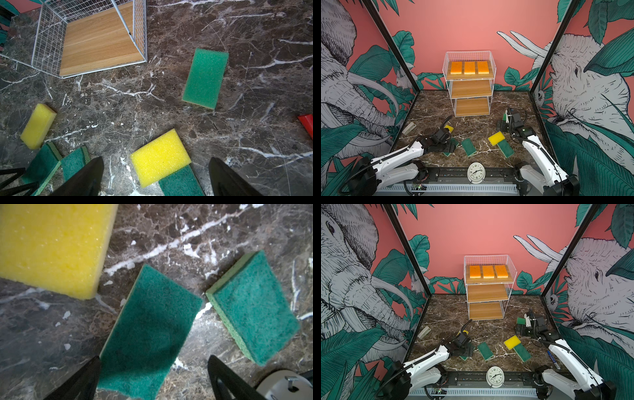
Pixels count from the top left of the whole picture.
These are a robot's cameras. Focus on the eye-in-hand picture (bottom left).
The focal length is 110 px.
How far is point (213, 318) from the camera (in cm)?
13.9
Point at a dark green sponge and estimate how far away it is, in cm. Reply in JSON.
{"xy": [148, 331], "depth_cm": 10.3}
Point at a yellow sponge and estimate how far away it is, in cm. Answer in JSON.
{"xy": [50, 246], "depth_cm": 8.0}
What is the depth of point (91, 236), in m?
0.085
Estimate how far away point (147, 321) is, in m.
0.102
